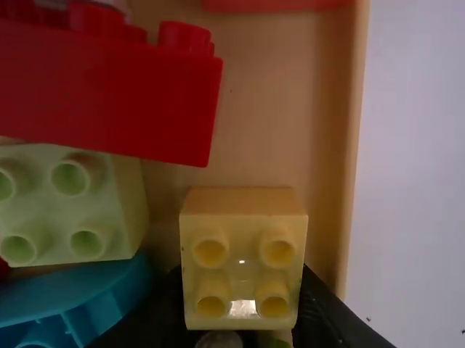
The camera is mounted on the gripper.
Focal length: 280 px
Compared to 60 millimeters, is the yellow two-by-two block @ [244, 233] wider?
no
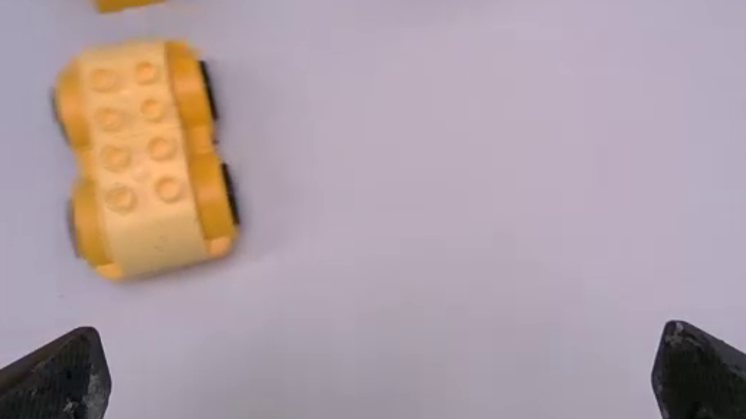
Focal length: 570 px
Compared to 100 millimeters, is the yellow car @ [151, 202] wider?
no
